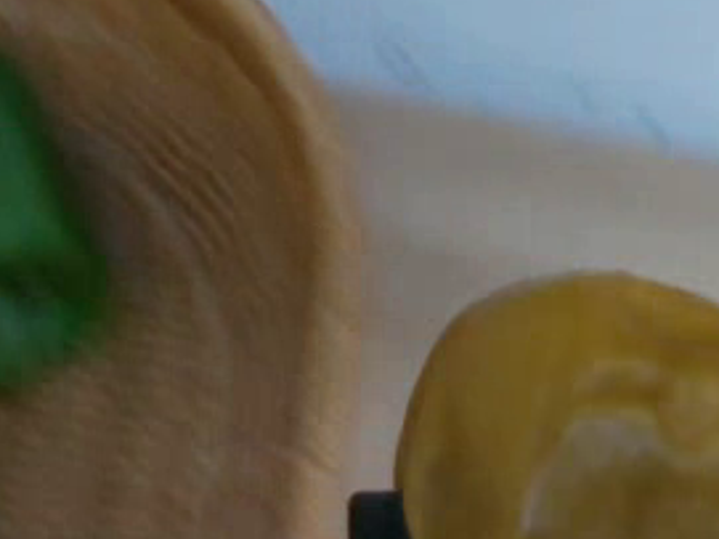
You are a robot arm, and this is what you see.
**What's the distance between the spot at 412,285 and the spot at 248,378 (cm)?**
~6 centimeters

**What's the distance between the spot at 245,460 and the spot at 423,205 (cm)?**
~10 centimeters

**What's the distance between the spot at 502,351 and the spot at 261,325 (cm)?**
~28 centimeters

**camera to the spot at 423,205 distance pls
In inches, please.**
~19 inches

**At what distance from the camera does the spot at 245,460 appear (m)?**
~0.43 meters

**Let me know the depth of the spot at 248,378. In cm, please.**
~44 centimeters

